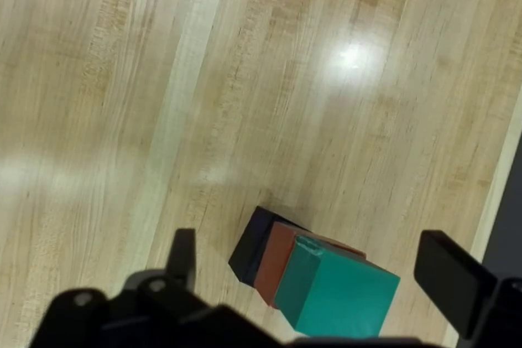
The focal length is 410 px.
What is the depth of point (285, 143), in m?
0.415
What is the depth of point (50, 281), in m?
0.391
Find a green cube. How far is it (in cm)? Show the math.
Location: (334, 294)
Edge pixels: (283, 276), (385, 315)
Apparent span = √((385 - 283)² + (315 - 276)²) = 109 px
Actual span ≈ 5.9 cm
Distance = focal length · actual span / apparent span = 410 · 5.9 / 109 = 22.2 cm
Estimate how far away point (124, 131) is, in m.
0.389
